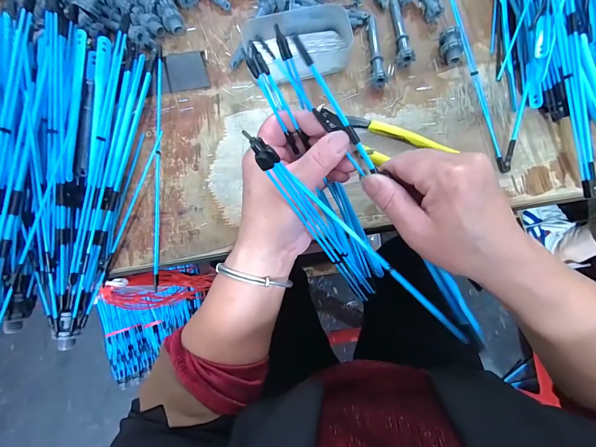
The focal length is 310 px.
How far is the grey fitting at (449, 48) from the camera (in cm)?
35.7
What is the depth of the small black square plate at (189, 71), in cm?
35.5
